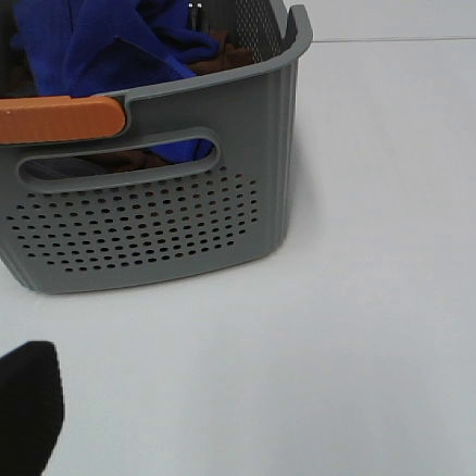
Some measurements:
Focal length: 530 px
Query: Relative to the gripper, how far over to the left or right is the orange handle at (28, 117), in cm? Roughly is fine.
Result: left: 13 cm
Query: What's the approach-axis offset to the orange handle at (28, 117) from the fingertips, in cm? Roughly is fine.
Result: 19 cm
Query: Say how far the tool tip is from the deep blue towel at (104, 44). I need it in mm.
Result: 436 mm
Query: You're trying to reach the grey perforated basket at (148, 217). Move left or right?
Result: left
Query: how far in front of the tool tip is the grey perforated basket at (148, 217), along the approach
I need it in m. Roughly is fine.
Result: 0.26 m
